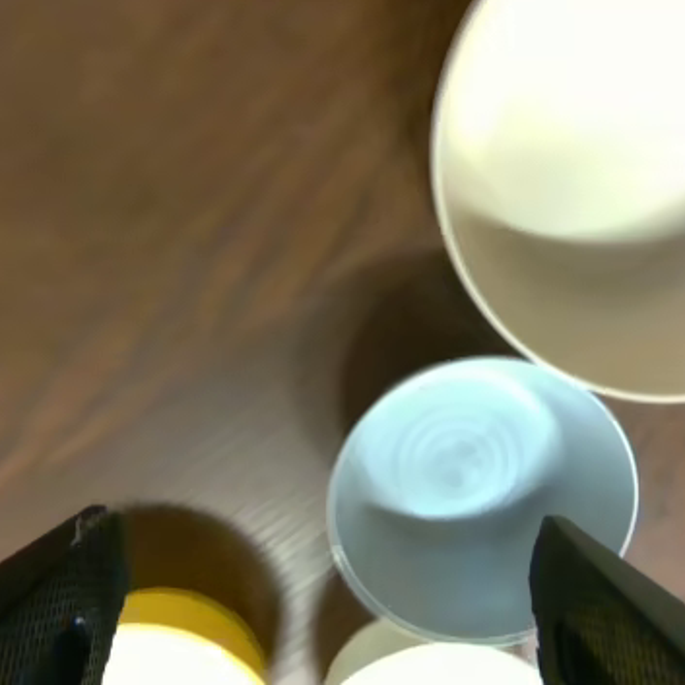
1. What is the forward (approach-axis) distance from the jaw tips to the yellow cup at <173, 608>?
Estimated 0.131m.
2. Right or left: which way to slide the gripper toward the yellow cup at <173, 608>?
Confirmed: left.
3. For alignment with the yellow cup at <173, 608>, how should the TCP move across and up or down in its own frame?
Move 0.066m left and 0.156m down.
